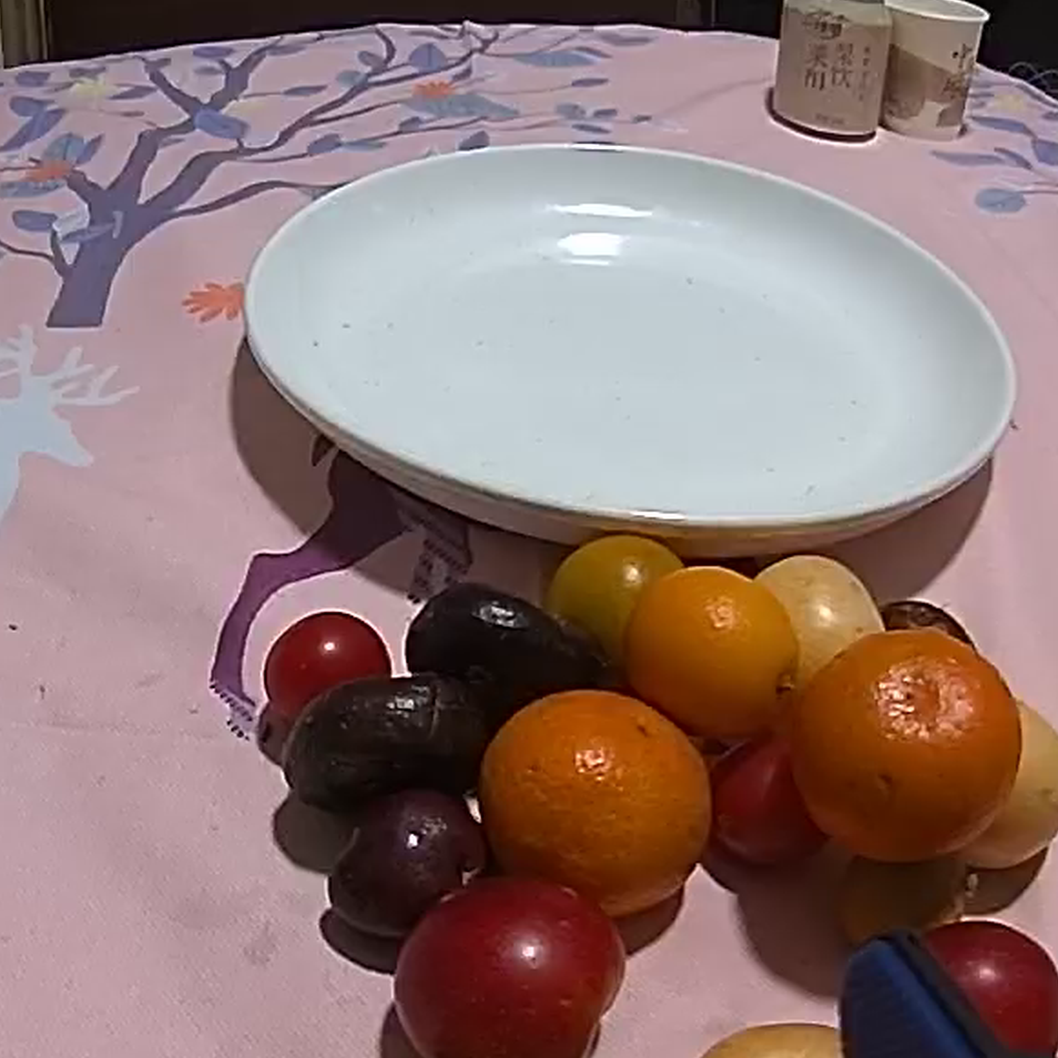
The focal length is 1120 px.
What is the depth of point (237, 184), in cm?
49.7
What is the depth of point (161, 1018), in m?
0.21
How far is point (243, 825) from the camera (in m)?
0.24
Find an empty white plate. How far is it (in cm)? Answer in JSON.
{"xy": [623, 341], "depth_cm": 37.7}
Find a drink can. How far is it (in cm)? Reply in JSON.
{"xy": [833, 53], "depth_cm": 53.0}
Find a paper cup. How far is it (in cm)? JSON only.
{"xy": [931, 64], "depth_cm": 53.8}
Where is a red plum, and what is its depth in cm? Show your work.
Position in the image: (505, 989)
Opposite edges: (415, 929), (600, 1031)
Apparent size = √((600 − 415)² + (1031 − 929)²) = 211 px
Real size ≈ 3.6 cm
Depth = focal length × real size / apparent size = 1120 × 3.6 / 211 = 19.1 cm
